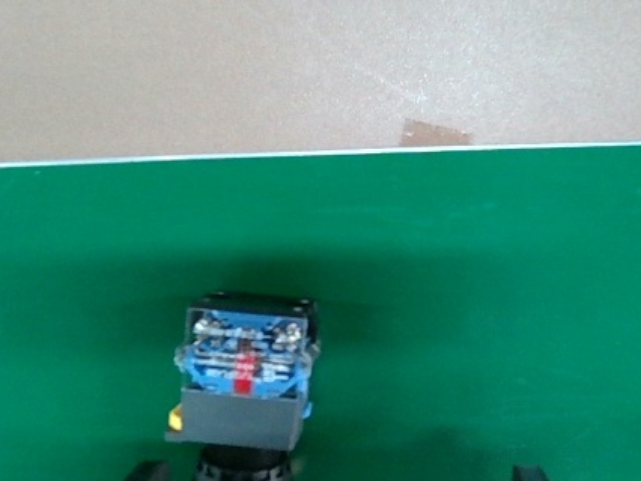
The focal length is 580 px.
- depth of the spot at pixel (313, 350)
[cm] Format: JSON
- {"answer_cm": 16.6}
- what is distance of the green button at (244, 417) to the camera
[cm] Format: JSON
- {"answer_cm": 15.5}
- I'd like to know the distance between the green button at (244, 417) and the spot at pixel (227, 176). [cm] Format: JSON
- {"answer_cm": 7.0}
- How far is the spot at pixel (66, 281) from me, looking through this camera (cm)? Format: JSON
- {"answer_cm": 18.7}
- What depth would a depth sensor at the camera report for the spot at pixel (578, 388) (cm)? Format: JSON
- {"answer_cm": 17.3}
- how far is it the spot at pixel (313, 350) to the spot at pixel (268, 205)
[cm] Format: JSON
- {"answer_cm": 4.6}
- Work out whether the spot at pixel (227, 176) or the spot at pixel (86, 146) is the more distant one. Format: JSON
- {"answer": "spot at pixel (86, 146)"}
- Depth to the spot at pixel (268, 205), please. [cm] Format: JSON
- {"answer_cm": 17.8}
